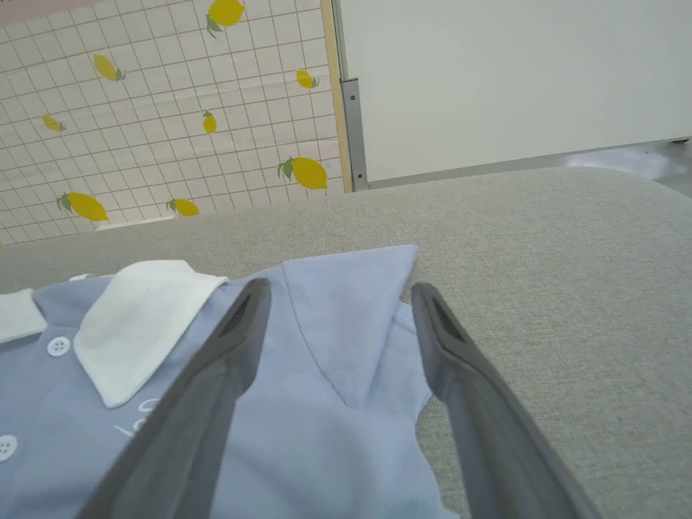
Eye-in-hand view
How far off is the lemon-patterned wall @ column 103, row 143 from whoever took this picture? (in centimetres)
79.7 cm.
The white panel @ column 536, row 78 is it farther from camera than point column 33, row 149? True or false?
True.
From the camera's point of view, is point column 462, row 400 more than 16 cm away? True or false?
False.
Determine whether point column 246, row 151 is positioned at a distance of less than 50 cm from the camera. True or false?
False.
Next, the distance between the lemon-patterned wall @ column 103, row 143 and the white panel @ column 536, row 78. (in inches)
44.1 in.
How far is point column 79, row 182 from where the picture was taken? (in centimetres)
84.7 cm.
